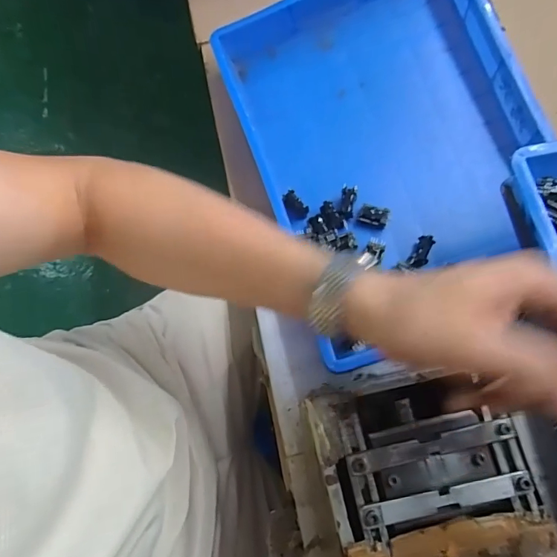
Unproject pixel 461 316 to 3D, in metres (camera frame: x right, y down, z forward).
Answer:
(0.092, 0.019, 0.207)

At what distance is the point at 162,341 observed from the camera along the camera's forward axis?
0.47m

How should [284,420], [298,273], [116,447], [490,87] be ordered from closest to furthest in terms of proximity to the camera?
[298,273] < [116,447] < [284,420] < [490,87]

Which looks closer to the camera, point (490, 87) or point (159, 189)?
point (159, 189)

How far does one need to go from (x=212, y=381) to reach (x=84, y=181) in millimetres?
249

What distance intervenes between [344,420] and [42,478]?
20.5 cm

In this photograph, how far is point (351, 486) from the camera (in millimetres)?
294

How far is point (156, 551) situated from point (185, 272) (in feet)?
0.80

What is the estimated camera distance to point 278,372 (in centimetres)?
40.6

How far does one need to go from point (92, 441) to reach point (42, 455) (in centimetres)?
4.1

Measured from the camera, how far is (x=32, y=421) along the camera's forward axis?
11.23 inches

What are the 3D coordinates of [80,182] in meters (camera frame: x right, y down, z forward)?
(-0.140, -0.067, 0.303)

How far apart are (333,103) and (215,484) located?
45.5 centimetres

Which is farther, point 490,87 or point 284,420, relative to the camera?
point 490,87

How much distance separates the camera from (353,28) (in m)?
0.49

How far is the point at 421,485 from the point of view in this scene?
0.957 feet

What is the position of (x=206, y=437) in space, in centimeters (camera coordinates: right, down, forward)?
(-7.8, 17.3, 45.6)

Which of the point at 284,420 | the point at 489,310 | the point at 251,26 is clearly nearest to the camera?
the point at 489,310

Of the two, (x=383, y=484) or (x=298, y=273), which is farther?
(x=383, y=484)

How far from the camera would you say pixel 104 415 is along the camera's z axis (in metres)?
0.34

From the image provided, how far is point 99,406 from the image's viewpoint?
34.4 centimetres

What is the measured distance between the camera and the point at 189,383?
1.492ft

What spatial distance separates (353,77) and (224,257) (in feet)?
1.06
